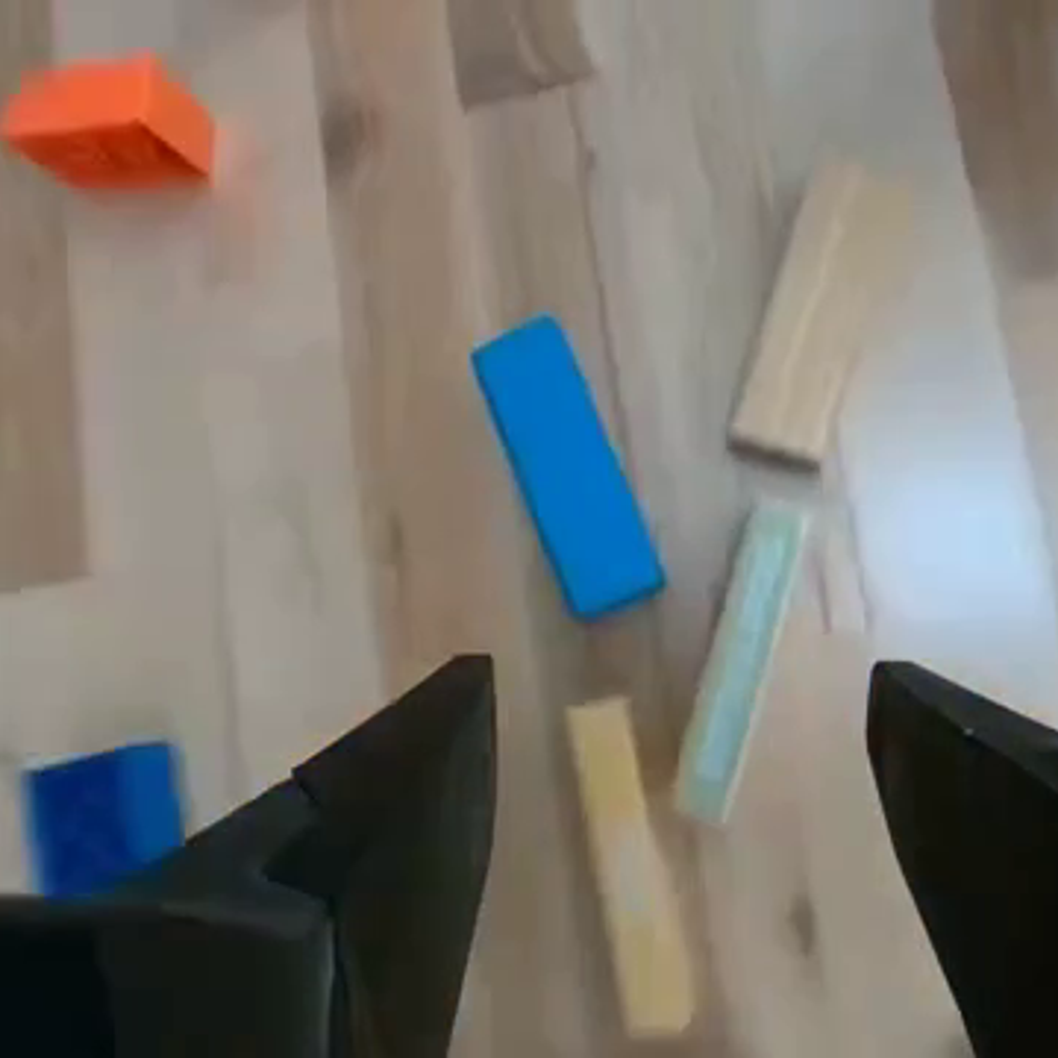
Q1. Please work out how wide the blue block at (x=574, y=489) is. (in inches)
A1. Approx. 1.0 inches.

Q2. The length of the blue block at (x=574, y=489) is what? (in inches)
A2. Approx. 3.1 inches.

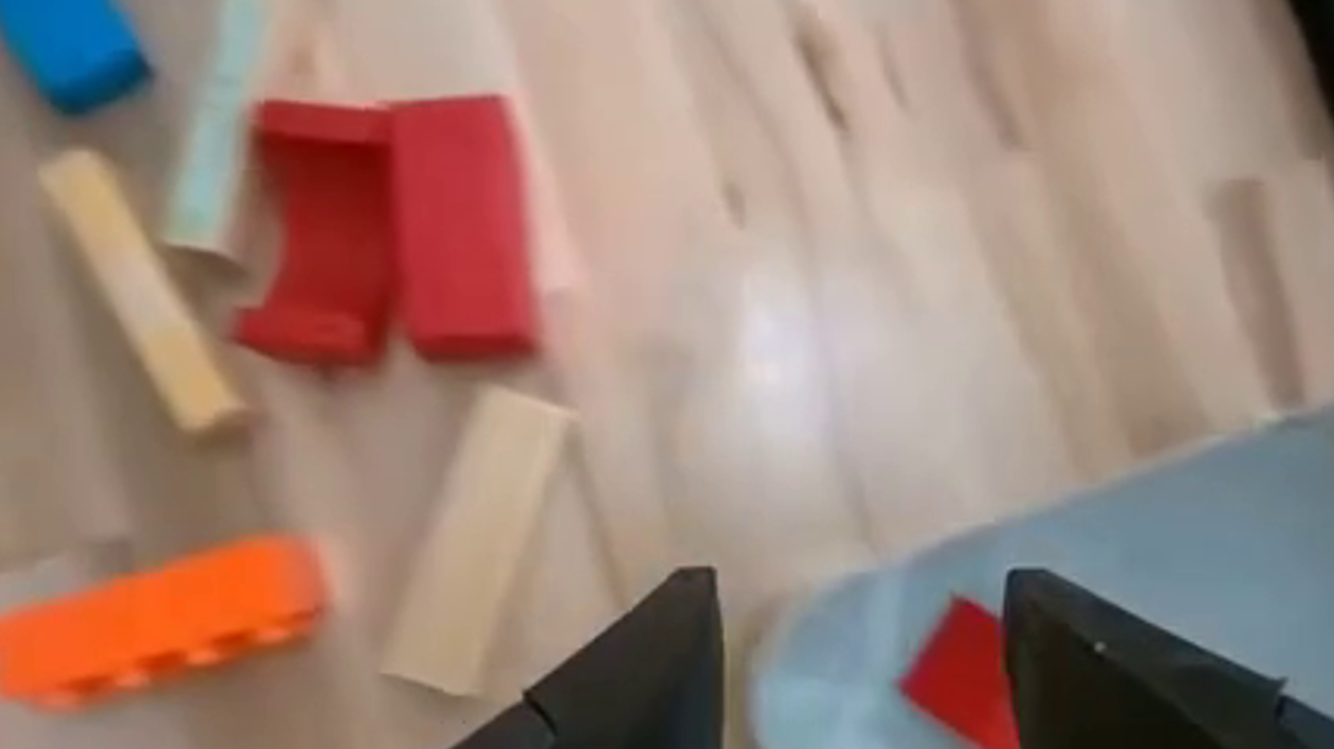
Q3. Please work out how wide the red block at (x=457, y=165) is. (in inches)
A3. Approx. 1.3 inches.

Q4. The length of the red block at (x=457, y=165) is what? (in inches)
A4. Approx. 2.5 inches.

